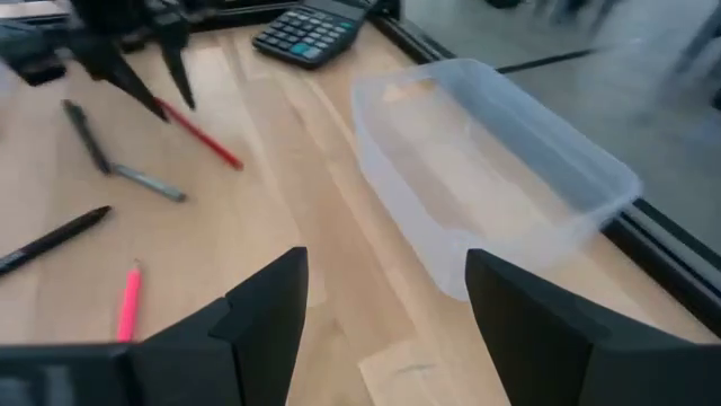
Prompt: A hand reaching in from which edge of the photo is less likely to knock the grey crayon @ 128,173, left or right? Answer in JSON.
Response: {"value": "right"}

Prompt: To keep the grey crayon @ 128,173 in view, which half of the photo should you cover, the left or right? Answer in JSON.
Response: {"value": "right"}

Prompt: Would moving the gripper right in the camera's view bring it closer to the black pen @ 51,240? Answer in JSON.
Response: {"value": "no"}

